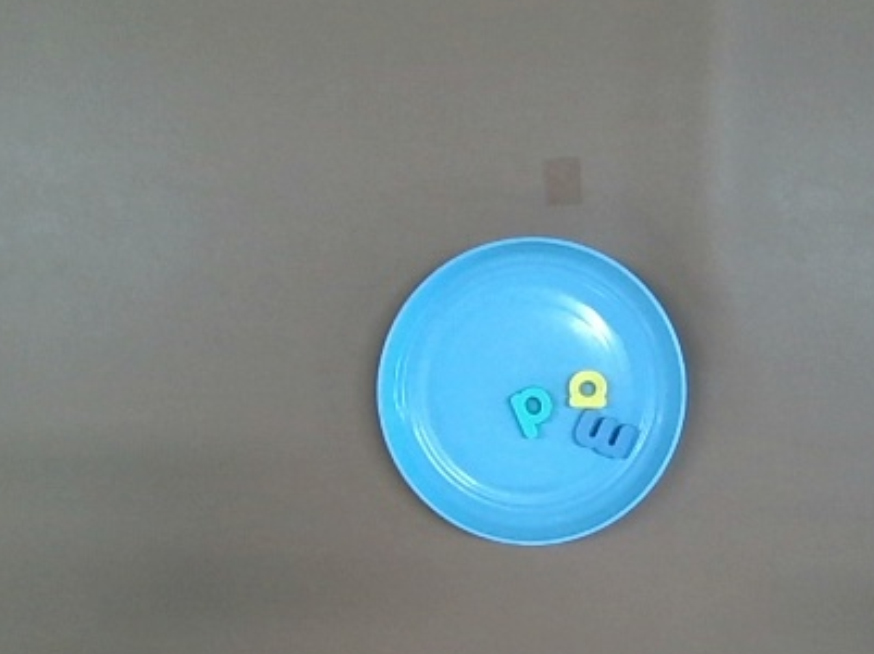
Query: The blue plate seen at [512, 448] — how wide is it in reality? [cm]
Result: 19.7 centimeters
Query: What is the distance between the camera and the blue plate seen at [512, 448]? [cm]
Result: 56.4 centimeters
